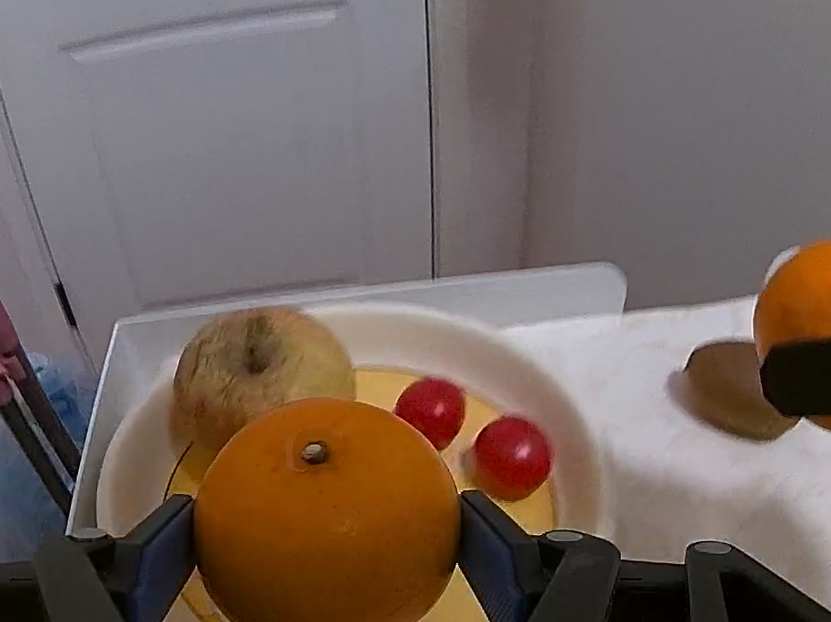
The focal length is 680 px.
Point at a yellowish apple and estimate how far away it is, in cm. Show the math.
Position in the image: (260, 364)
Edges: (170, 408), (334, 335)
Apparent size = √((334 − 170)² + (408 − 335)²) = 180 px
True size ≈ 7.1 cm
Depth = focal length × true size / apparent size = 680 × 7.1 / 180 = 26.8 cm
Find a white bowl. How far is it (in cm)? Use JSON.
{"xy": [574, 441], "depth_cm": 26.2}
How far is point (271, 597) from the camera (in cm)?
12.3
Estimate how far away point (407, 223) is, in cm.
129.7
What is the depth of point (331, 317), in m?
0.33
